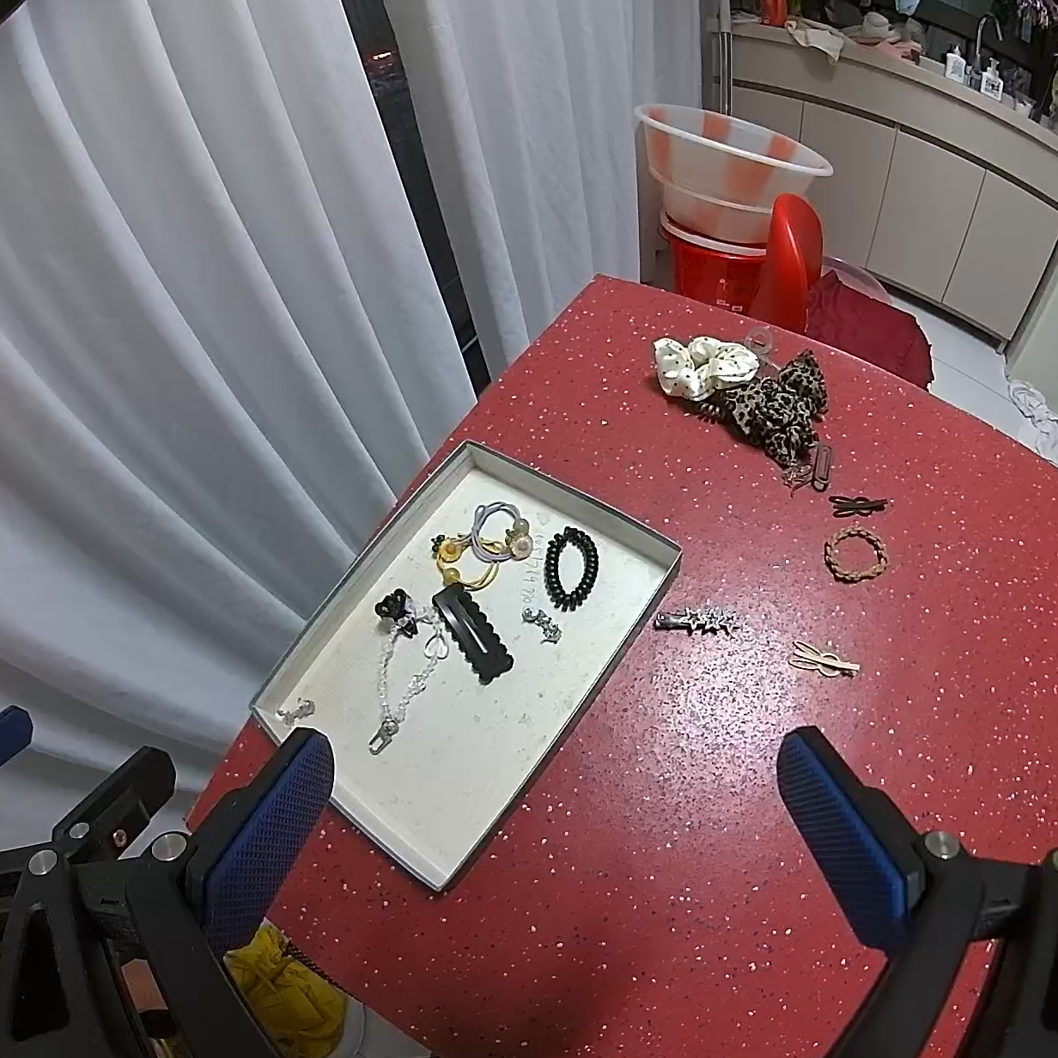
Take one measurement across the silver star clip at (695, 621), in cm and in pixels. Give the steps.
True size ~ 6.4 cm
Edge pixels: (653, 621), (738, 621)
Apparent size = 738 - 653 = 85 px
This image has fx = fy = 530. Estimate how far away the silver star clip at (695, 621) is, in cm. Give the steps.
Distance = focal length * true size / apparent size = 530 * 6.4 / 85 = 39.9 cm
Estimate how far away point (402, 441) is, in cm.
66.3
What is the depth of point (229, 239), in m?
0.309
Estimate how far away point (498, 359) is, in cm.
83.0
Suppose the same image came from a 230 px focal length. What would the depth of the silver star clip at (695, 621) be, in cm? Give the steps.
Distance = focal length * true size / apparent size = 230 * 6.4 / 85 = 17.3 cm
